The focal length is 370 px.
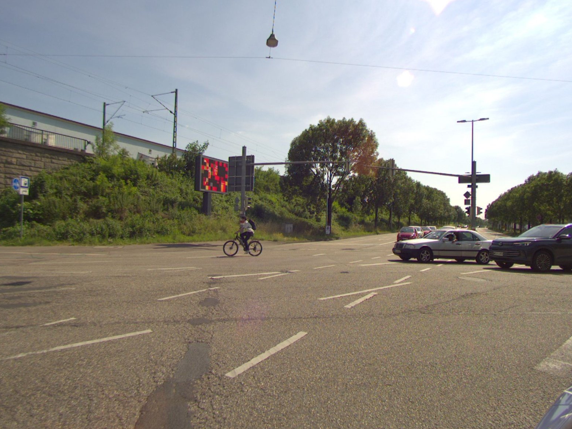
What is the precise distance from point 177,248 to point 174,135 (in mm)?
19245

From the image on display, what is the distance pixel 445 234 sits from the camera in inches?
596

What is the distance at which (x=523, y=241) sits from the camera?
12.4 metres

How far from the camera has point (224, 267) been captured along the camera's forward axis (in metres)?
11.5

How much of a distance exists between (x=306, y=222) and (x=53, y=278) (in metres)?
35.6

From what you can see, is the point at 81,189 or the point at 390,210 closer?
the point at 81,189

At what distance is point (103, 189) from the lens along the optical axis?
2512 centimetres

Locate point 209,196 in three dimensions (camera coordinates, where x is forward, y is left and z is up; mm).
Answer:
(34216, 7134, 1589)

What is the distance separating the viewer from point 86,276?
914 cm

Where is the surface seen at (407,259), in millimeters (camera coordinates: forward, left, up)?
(16005, -5265, -1891)

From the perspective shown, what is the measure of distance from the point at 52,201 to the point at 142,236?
5880 millimetres

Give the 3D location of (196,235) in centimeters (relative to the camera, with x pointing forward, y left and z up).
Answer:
(2547, 621, -141)

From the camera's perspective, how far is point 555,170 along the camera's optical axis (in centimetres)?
4433

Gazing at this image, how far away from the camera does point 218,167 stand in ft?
102

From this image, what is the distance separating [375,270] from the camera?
1061 centimetres

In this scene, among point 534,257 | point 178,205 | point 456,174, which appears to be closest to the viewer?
point 534,257

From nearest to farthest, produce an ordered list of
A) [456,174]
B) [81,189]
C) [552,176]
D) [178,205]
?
[81,189] → [456,174] → [178,205] → [552,176]

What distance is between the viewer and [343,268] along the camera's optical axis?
11155 mm

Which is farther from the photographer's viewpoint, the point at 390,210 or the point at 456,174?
the point at 390,210

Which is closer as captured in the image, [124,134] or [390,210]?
[124,134]

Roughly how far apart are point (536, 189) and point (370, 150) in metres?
22.2

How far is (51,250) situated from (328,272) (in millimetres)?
14486

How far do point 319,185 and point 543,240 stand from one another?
34182mm
